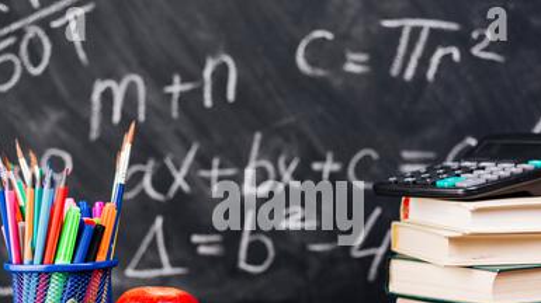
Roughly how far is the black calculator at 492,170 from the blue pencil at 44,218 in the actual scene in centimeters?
37
